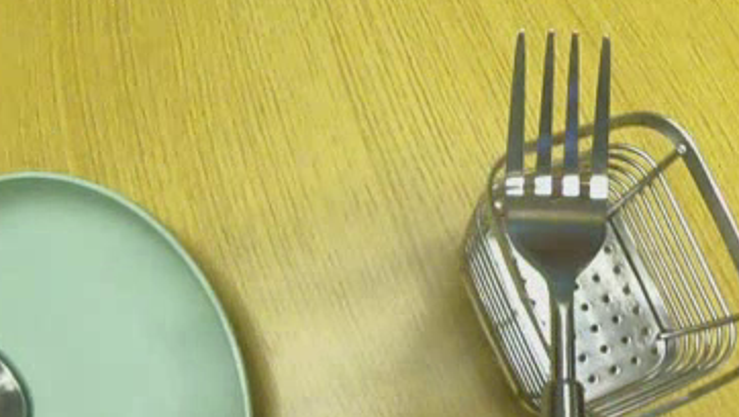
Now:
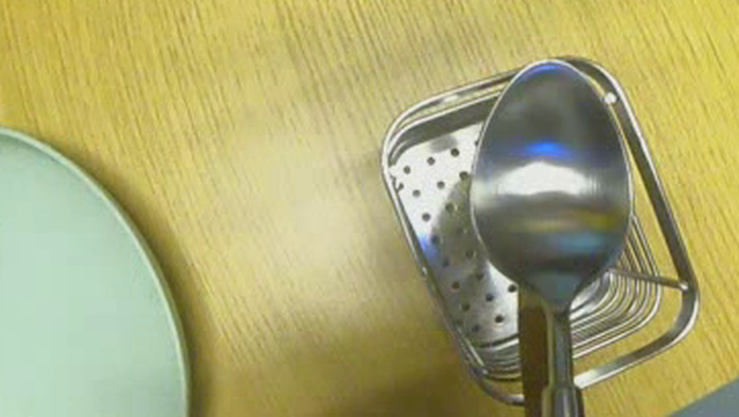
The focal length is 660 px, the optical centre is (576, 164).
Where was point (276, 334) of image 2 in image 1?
[343, 405]
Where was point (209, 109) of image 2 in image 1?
[285, 188]
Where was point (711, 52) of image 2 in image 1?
out of view
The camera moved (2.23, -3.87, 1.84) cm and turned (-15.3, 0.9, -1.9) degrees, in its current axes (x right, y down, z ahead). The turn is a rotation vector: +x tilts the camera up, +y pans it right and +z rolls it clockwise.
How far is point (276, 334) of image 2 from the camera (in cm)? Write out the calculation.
Same point in image 1: (343, 405)
Lens distortion: too large to triangulate
Estimated depth ≈ 24.8 cm
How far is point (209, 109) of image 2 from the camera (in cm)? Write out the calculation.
Same point in image 1: (285, 188)
Lens distortion: too large to triangulate
Estimated depth ≈ 25.1 cm
